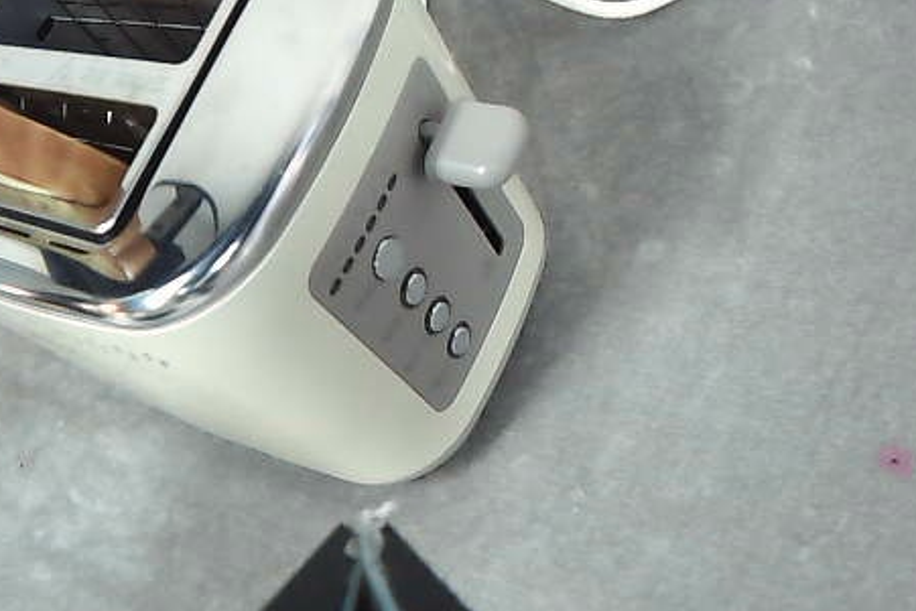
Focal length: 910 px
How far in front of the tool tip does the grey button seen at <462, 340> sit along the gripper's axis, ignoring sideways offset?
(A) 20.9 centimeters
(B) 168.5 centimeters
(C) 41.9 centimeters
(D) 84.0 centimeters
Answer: (A)
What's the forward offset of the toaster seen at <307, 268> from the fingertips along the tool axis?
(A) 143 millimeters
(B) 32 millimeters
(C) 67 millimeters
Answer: (A)
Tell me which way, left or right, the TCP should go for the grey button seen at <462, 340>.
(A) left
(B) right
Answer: (B)
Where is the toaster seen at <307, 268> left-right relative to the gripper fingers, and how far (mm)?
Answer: 19 millimeters left
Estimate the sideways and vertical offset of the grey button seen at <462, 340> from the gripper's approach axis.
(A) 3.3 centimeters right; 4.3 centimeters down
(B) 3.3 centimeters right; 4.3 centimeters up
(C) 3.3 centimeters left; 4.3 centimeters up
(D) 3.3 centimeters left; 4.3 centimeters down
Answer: (A)
